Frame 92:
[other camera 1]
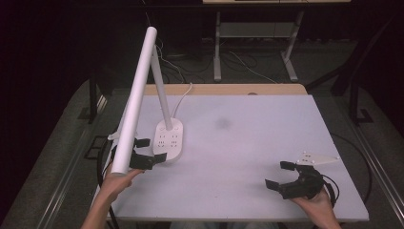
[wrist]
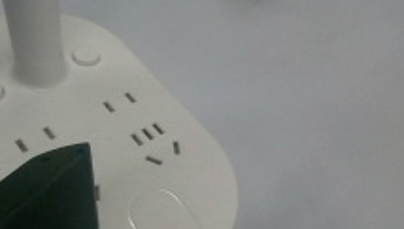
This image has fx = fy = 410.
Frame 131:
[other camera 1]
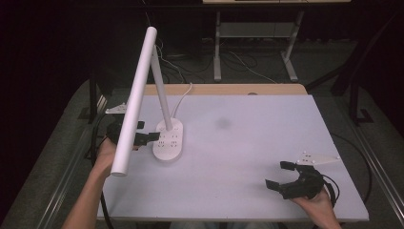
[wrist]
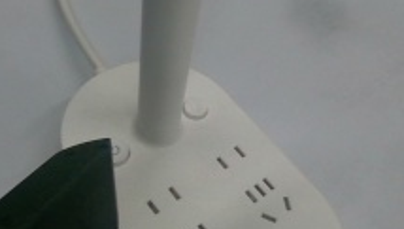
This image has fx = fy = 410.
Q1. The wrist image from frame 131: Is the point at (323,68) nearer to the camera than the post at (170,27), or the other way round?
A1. the post at (170,27)

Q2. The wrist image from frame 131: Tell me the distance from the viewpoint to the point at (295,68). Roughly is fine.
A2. 12 inches

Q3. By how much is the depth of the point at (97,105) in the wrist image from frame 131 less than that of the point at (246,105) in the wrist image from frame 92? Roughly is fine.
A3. 2 inches

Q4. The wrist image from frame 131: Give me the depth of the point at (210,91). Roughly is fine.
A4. 10 inches

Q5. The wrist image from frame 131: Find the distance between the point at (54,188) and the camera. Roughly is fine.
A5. 3 inches

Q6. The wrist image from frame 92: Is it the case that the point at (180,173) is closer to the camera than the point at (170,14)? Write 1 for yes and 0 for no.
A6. 1

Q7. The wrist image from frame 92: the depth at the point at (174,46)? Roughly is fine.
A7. 12 inches

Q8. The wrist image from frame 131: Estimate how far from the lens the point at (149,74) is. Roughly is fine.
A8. 7 inches

